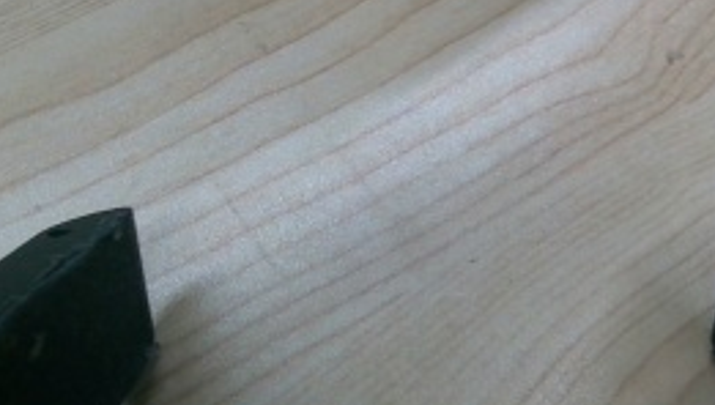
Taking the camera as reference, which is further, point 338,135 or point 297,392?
point 338,135

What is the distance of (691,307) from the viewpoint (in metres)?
0.10

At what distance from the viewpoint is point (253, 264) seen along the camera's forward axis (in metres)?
0.11

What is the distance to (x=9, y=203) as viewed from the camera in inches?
4.48

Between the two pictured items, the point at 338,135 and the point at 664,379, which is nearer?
the point at 664,379

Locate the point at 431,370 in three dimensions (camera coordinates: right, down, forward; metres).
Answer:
(0.012, 0.028, 0.096)

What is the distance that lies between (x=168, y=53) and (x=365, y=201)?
0.176 ft

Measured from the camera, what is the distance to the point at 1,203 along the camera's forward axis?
0.373 feet

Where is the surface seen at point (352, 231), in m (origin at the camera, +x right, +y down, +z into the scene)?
(-0.001, 0.005, 0.108)

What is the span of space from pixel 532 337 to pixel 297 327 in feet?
0.13

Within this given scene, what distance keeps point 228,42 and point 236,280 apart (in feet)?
0.17

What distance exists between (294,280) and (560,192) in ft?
0.17

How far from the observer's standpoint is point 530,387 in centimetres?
9.4

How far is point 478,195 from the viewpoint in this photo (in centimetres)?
11.0

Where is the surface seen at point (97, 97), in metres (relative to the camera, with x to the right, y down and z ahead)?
(-0.052, -0.021, 0.124)

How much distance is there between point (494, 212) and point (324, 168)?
0.03m

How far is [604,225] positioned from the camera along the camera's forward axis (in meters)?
0.11

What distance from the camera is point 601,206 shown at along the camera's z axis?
108 mm

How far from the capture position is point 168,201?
0.11 meters

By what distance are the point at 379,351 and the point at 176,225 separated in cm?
4.4

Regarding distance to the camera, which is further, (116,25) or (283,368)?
(116,25)
